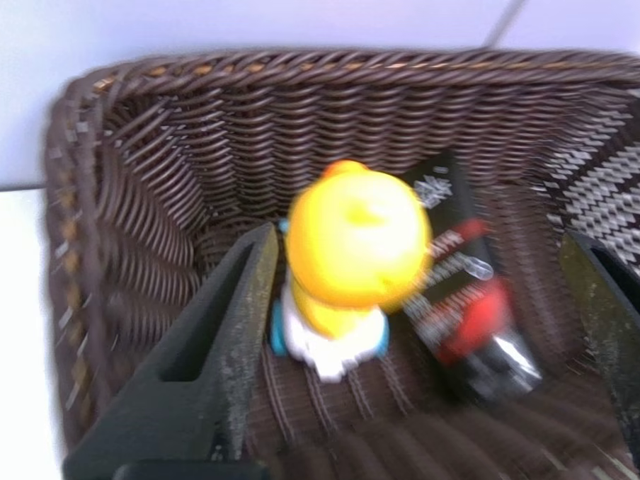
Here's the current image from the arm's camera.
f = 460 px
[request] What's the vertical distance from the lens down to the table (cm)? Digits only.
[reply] 26.9
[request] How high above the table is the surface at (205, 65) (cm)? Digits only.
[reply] 11.3
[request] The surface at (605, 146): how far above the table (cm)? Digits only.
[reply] 7.1
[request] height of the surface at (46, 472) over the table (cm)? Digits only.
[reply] 0.0
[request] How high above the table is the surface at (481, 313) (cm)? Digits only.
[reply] 6.6
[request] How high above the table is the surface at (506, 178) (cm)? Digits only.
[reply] 2.1
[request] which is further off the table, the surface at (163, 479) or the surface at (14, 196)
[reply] surface at (163, 479)
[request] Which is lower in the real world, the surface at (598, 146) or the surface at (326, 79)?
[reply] surface at (598, 146)
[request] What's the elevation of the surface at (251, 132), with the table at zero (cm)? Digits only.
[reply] 8.3
